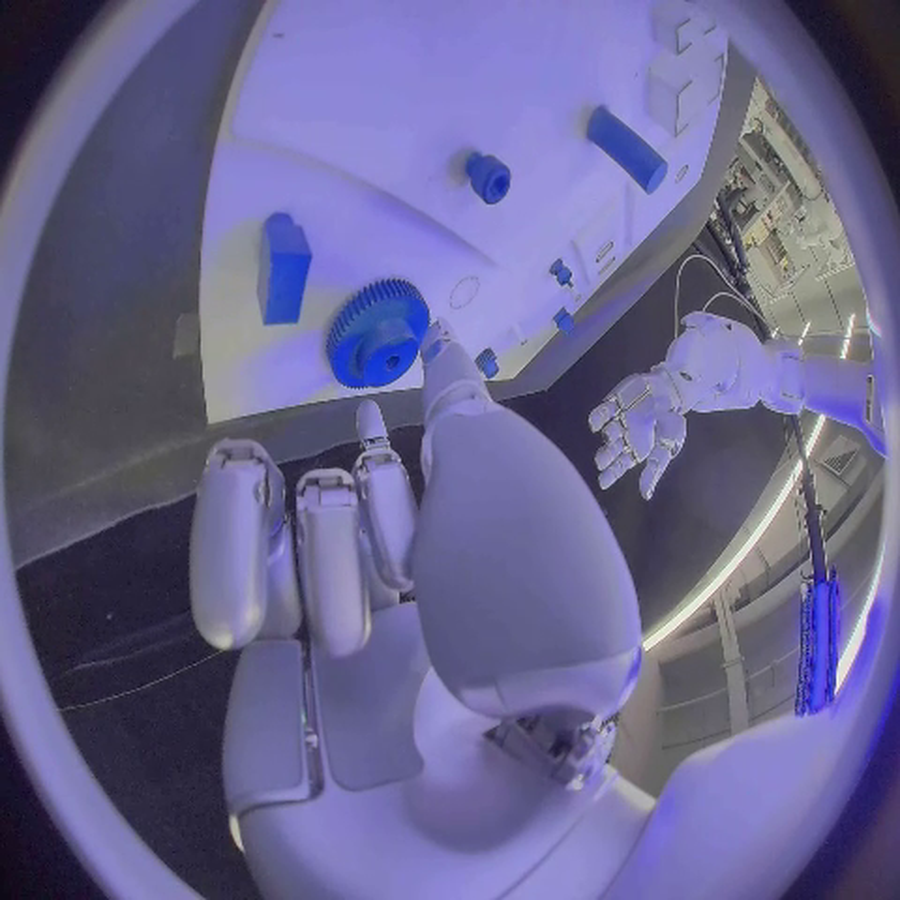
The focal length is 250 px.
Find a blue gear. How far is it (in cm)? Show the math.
Pixel: (375, 336)
Edge pixels: (336, 377), (419, 293)
Span in the image = sqrt((419 - 336)**2 + (377 - 293)**2) = 118 px
Actual span ~ 5.7 cm
Depth = focal length * actual span / span in the image = 250 * 5.7 / 118 = 12.1 cm
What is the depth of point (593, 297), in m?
0.31
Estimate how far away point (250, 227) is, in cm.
5.7
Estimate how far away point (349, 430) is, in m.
0.22
